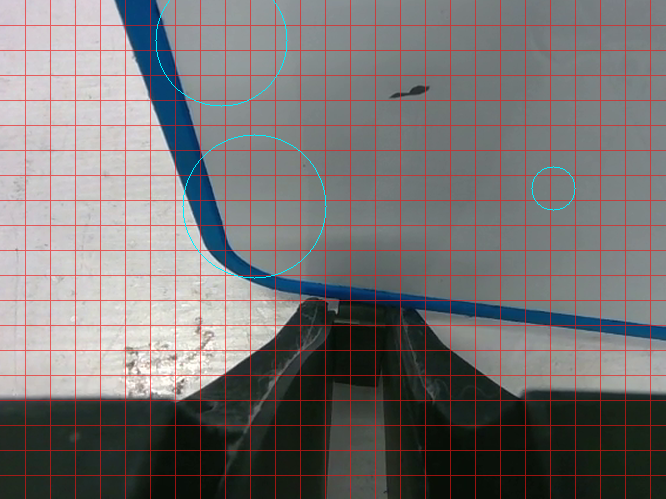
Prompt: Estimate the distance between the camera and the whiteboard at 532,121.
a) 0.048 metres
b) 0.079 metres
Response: b)

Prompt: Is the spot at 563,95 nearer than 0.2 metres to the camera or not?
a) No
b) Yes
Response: b)

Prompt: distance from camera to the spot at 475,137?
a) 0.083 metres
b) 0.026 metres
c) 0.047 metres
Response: a)

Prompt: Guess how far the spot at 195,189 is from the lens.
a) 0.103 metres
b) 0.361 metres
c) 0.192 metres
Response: a)

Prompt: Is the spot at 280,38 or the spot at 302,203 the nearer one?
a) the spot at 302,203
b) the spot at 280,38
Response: b)

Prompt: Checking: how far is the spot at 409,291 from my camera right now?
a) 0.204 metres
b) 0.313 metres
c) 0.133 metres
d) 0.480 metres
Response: c)

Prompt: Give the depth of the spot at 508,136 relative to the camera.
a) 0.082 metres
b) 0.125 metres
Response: a)

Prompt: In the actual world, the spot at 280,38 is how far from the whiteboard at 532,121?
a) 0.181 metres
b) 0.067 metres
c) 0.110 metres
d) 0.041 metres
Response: d)

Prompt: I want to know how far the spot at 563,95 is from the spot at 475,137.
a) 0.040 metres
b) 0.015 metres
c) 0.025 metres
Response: b)

